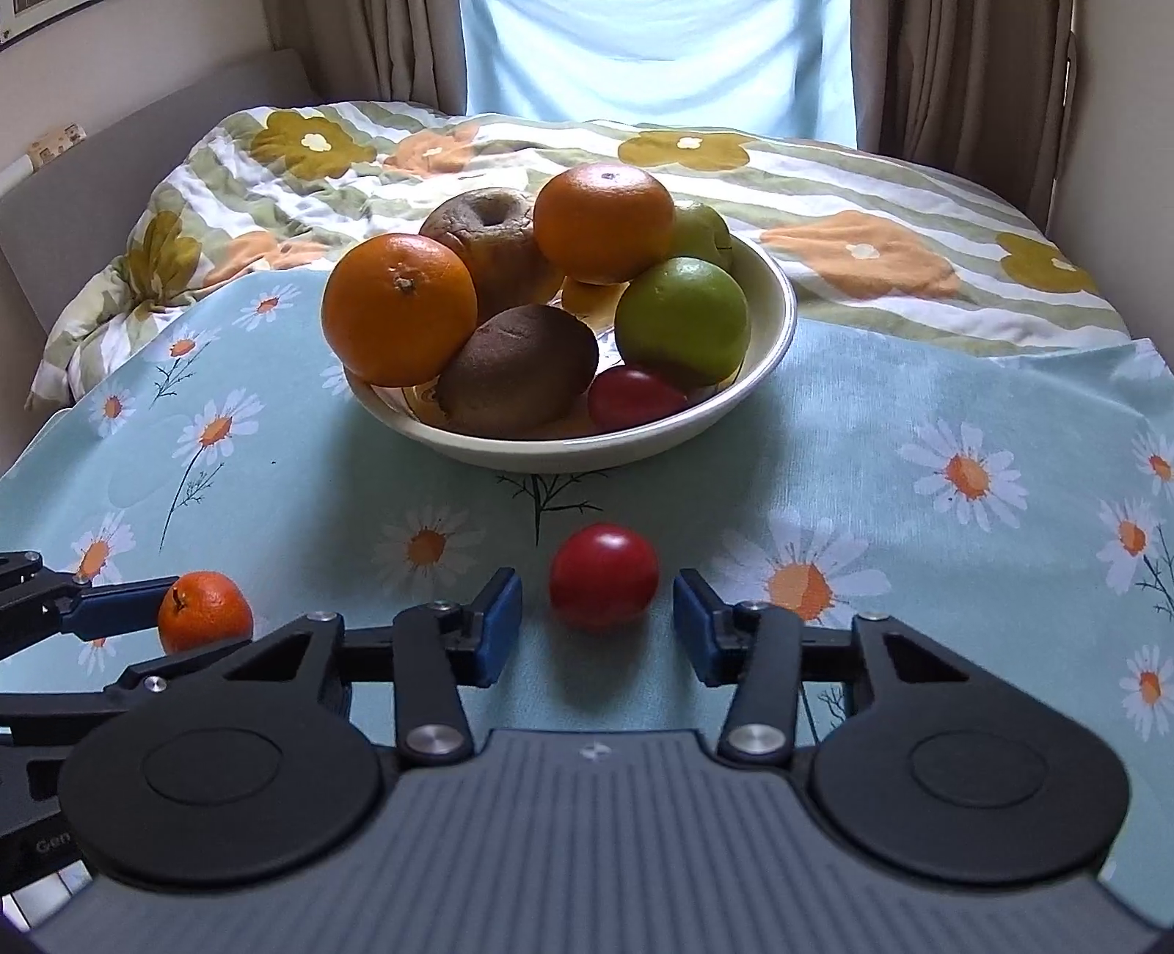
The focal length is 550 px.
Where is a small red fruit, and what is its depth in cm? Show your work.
Location: (605, 574)
Endpoints: (549, 576), (658, 576)
Size in the image = 658 − 549 = 109 px
True size ≈ 2.8 cm
Distance from the camera = focal length × true size / size in the image = 550 × 2.8 / 109 = 14.1 cm
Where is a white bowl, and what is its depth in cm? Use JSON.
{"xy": [768, 289], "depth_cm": 22.9}
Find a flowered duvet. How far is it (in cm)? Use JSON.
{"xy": [902, 249], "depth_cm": 64.8}
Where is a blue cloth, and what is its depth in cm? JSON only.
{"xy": [988, 501], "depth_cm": 17.7}
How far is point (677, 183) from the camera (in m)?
0.834
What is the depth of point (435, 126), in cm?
121.2
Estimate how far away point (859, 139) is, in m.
1.130
